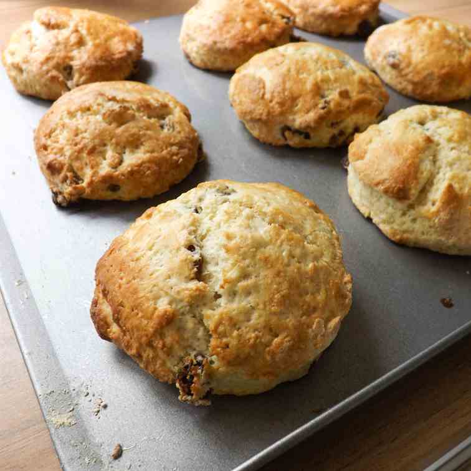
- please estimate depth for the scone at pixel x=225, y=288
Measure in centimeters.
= 23.1
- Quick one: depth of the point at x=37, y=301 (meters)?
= 0.257
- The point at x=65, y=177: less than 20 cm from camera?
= no
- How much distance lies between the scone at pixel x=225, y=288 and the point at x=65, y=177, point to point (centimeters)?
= 9.1
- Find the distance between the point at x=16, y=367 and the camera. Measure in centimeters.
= 25.1
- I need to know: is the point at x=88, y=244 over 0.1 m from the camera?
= yes
